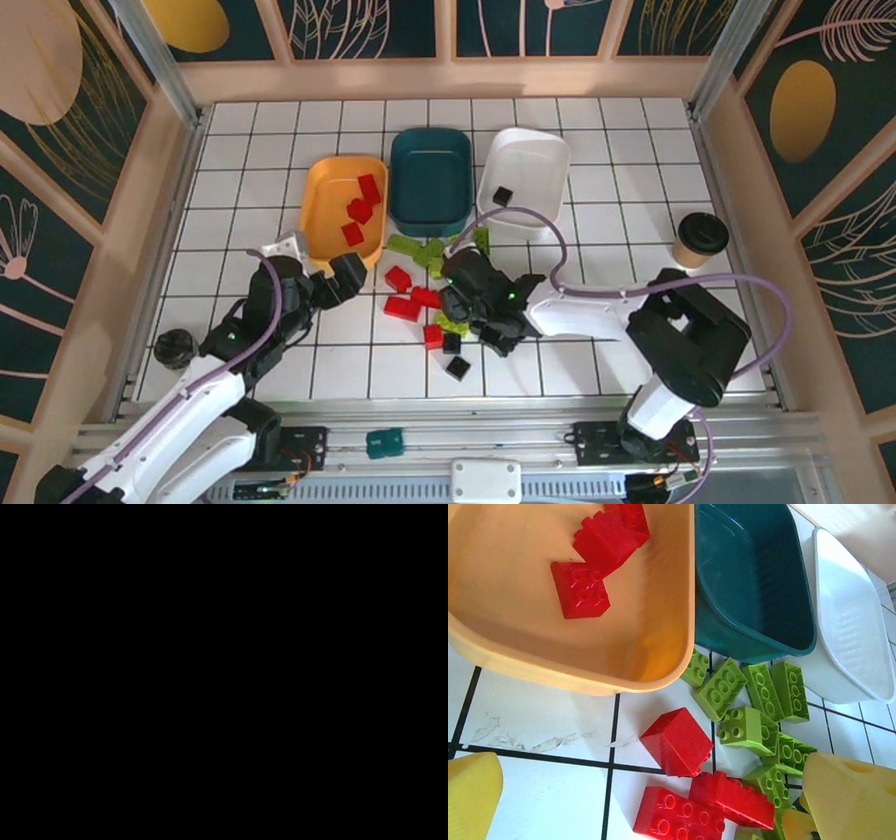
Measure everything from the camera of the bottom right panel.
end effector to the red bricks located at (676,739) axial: 10.0 cm
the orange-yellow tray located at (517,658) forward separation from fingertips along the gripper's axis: 5.8 cm
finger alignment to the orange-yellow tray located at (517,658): 6.3 cm to the left, 0.8 cm up
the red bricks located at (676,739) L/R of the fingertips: right
